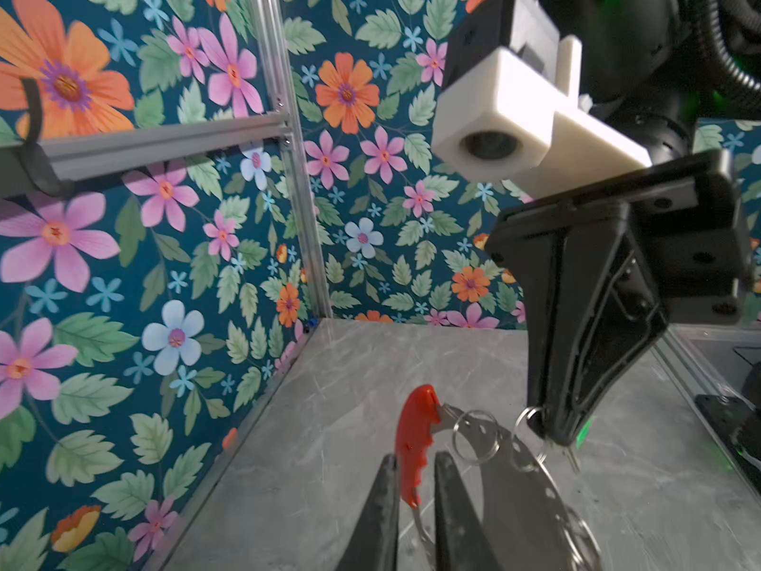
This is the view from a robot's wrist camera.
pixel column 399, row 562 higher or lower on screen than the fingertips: lower
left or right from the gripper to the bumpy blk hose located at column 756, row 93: right
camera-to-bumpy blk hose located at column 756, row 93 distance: 16 cm
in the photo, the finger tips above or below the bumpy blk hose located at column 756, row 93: below
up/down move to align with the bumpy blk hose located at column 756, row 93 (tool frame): up by 10 cm
